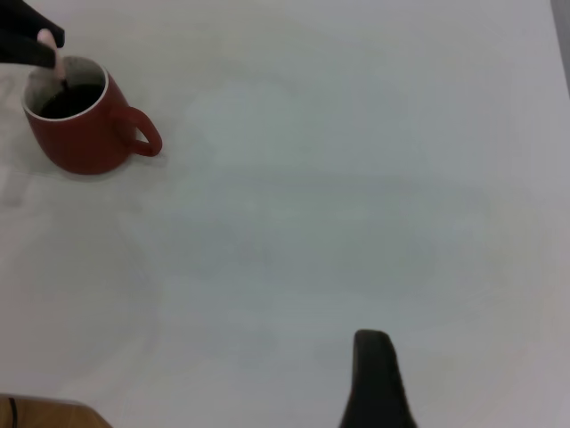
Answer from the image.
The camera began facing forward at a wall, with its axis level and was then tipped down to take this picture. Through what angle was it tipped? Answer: Around 61 deg.
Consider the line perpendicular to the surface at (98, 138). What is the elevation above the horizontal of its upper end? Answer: Around 1 deg.
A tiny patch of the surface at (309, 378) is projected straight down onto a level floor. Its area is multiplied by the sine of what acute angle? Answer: Around 90 deg.
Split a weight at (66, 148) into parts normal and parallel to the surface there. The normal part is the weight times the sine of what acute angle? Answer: Around 1 deg.
